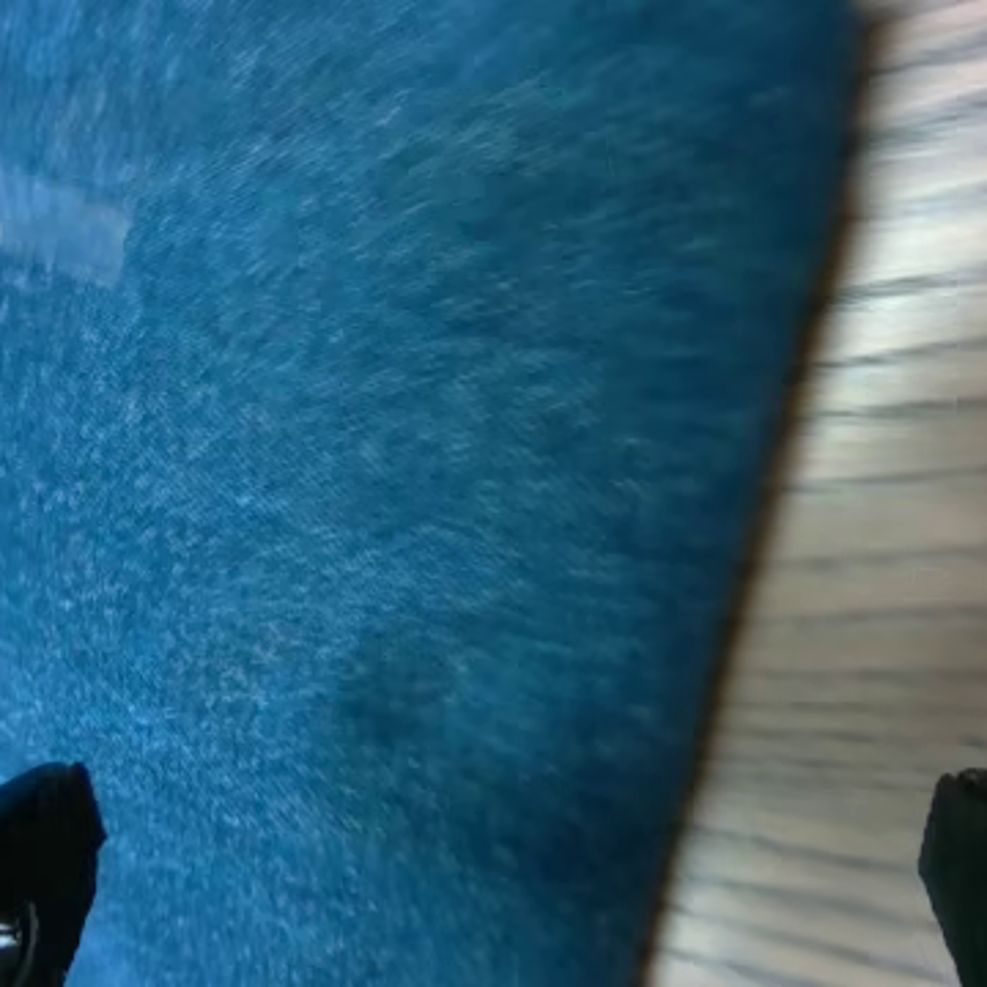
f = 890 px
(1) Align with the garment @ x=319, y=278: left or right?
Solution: That's left.
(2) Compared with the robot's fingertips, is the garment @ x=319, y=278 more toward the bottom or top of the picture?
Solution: The garment @ x=319, y=278 is nearer the top of the picture than the robot's fingertips.
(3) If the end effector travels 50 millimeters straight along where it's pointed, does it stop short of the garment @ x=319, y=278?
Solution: no
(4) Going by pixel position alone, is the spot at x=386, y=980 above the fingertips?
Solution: No.
